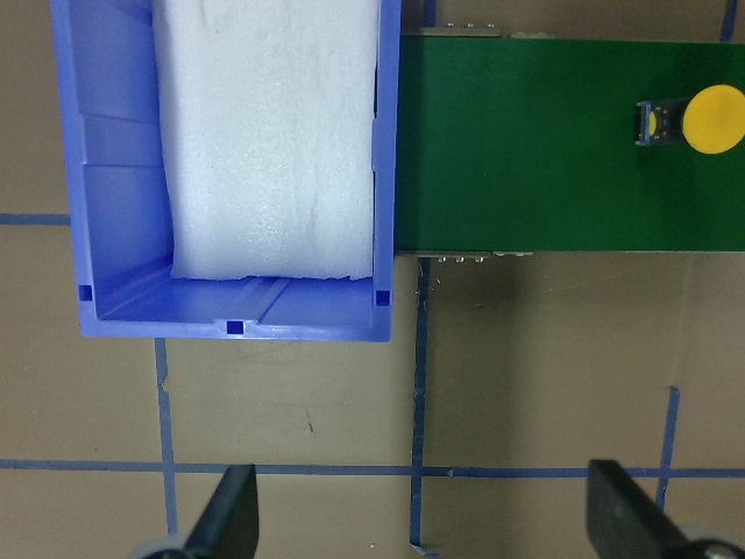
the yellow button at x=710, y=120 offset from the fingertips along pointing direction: 16.8 centimetres
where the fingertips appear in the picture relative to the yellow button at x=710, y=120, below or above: below
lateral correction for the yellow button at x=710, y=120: right
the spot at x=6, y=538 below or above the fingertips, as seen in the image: below
